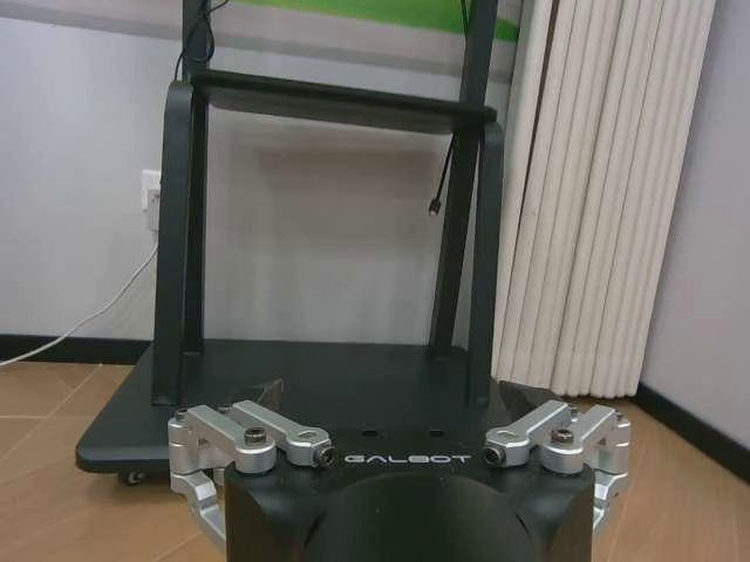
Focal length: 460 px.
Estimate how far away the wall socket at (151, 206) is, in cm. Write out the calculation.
True size ≈ 12.0 cm
Edges: (151, 170), (151, 228)
Size in the image = 228 - 170 = 58 px
Depth = focal length * true size / size in the image = 460 * 12.0 / 58 = 95.2 cm
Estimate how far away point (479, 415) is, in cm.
77.0
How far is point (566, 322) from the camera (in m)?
0.985
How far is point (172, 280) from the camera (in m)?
0.698
